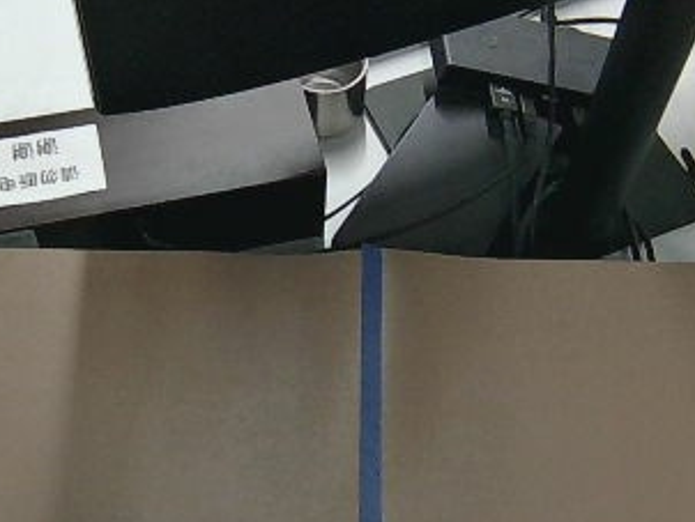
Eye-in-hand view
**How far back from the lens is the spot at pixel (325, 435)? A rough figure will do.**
50cm

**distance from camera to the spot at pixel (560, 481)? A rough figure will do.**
50cm

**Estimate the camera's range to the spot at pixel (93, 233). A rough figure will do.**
61cm

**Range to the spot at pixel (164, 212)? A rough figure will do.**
62cm

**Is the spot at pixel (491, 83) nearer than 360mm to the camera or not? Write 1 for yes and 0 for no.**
0

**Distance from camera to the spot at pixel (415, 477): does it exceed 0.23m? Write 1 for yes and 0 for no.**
1

